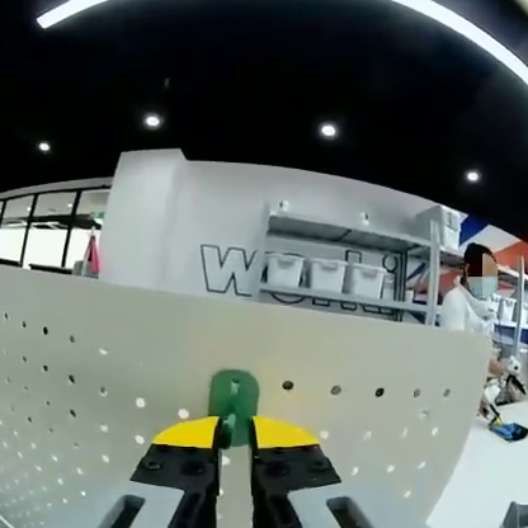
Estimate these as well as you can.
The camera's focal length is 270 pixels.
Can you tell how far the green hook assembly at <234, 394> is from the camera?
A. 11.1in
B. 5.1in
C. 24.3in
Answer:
B.
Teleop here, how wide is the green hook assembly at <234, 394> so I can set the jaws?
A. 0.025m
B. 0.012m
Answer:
A.
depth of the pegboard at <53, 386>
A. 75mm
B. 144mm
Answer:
B.
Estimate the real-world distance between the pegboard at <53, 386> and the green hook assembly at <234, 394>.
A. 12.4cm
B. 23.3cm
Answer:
A.
